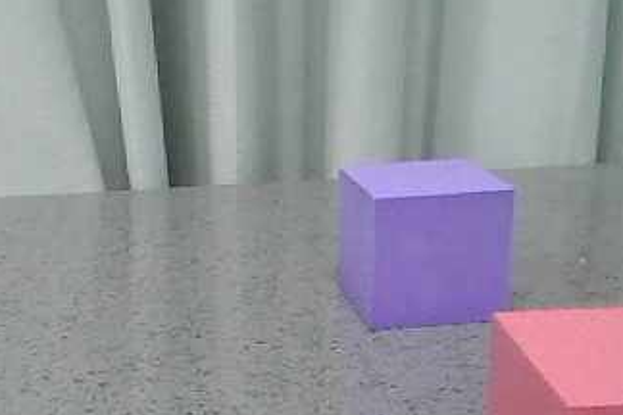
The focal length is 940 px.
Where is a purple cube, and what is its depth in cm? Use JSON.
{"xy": [425, 227], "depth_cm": 39.7}
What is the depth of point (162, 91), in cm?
66.0
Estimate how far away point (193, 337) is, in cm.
41.2
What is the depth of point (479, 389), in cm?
35.6
